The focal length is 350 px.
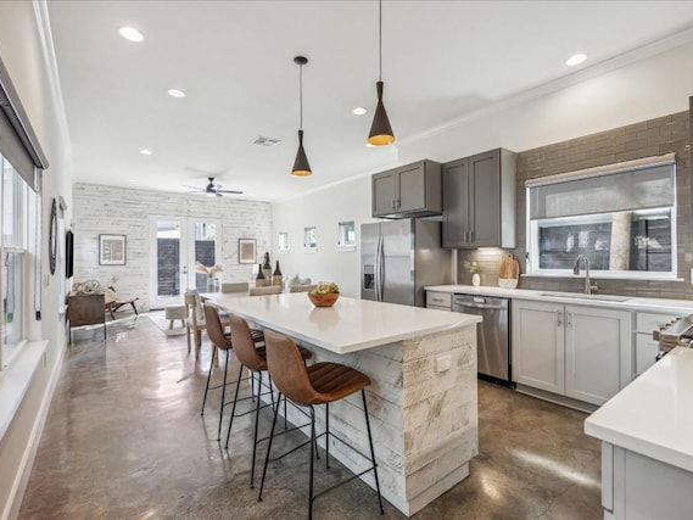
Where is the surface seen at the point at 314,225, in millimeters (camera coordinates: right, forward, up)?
(-758, 8392, 809)

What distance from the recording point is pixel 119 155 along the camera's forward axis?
5717 mm

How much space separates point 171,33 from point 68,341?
4945 mm

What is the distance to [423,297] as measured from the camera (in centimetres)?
410

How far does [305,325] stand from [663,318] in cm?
251

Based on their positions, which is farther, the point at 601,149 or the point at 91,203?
the point at 91,203

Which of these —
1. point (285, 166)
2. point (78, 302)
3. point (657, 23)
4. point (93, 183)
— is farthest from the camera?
point (93, 183)

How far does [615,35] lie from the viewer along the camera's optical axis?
2.80m

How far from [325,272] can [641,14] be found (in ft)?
20.7

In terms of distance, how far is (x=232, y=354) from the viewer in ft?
15.7

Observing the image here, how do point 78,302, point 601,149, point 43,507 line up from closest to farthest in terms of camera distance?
1. point 43,507
2. point 601,149
3. point 78,302

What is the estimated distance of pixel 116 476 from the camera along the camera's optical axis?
209cm

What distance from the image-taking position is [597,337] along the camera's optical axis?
2.79 meters

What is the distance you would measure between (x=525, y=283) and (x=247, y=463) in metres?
3.14

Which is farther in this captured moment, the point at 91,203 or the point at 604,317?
the point at 91,203

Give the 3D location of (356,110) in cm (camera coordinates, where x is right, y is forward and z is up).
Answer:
(11, 411, 175)

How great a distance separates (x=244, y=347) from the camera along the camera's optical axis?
2.13 metres

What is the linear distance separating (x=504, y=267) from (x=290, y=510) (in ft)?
10.3

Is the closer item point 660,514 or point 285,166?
point 660,514

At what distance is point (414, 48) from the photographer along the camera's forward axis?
9.65ft

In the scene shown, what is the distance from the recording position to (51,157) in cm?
336

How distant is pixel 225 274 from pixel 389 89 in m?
7.19

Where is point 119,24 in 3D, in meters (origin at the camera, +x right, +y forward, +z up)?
(-1.69, 2.61, 1.75)
